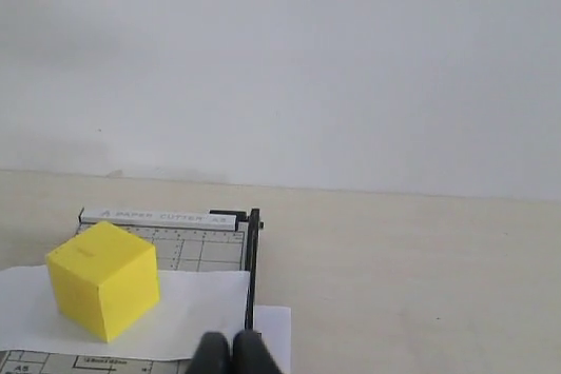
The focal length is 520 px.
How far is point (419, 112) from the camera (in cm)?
60.0
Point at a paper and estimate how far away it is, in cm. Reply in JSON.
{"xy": [10, 312], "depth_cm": 44.8}
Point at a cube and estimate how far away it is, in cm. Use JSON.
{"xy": [103, 272], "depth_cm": 39.3}
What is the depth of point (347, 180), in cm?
66.5
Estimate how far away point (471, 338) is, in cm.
47.0
